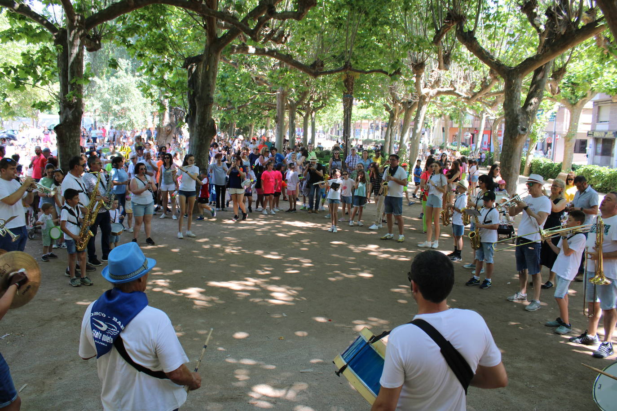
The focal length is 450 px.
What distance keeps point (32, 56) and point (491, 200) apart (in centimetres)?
928

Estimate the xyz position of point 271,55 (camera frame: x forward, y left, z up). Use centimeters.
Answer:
(1321, 111, 445)

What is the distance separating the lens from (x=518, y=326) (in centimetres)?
605

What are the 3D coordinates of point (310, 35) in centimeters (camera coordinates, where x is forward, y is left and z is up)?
(1508, -5, 575)

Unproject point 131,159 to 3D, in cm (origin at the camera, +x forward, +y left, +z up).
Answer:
(1207, 478, 126)

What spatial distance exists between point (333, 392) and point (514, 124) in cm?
876

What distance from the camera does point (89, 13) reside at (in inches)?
391

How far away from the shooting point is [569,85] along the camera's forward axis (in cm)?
1973

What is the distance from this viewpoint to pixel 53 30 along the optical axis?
872 cm

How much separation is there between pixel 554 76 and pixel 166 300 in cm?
1394

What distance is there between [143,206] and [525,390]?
24.5 feet

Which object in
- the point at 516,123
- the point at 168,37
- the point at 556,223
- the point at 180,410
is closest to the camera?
the point at 180,410

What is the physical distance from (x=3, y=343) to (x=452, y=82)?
74.0ft

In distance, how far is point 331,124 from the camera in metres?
75.9

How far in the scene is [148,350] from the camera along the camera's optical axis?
2.38 meters

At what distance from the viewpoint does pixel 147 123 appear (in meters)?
44.1

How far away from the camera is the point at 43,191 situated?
748 centimetres

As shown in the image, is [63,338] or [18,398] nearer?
[18,398]

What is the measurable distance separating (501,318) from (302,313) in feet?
9.24

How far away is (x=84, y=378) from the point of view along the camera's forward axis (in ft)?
14.3

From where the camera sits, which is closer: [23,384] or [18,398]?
[18,398]

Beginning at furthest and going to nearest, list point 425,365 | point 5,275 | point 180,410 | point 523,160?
point 523,160
point 180,410
point 5,275
point 425,365

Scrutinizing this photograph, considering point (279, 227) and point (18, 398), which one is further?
point (279, 227)
